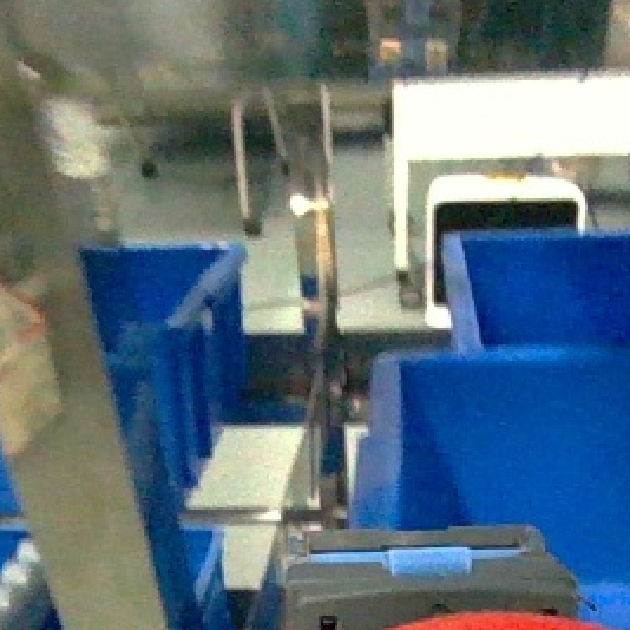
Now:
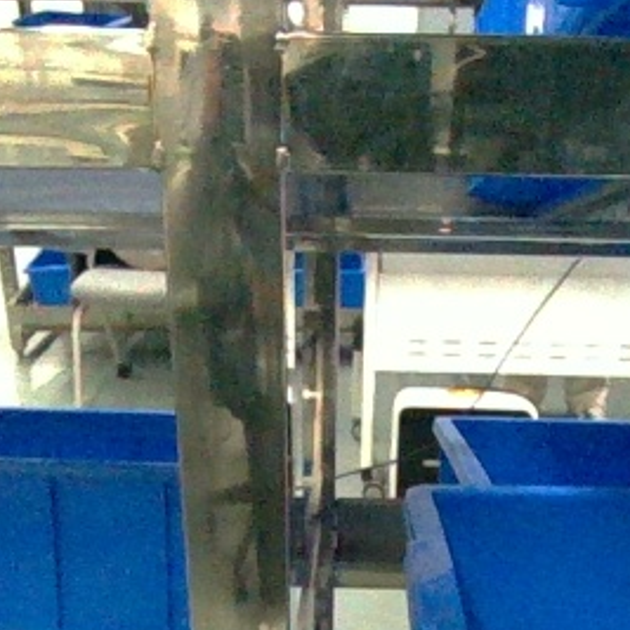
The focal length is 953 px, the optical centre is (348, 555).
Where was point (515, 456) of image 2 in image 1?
[529, 286]
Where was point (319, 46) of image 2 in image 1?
out of view
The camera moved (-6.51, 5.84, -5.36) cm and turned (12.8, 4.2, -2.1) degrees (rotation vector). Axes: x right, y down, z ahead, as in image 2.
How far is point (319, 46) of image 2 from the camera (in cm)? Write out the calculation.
In image 1: out of view, so can't triangulate
Estimated depth ≈ 27.0 cm
